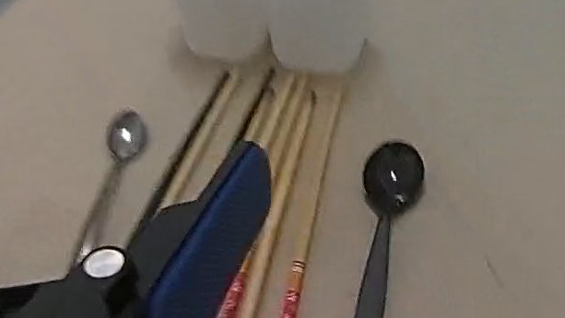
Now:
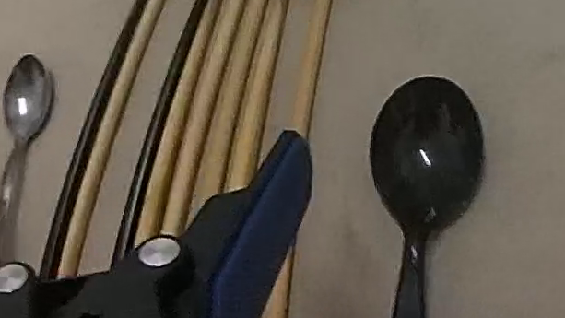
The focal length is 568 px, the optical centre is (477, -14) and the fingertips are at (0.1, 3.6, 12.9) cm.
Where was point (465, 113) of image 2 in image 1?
[416, 159]
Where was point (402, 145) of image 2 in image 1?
[380, 166]
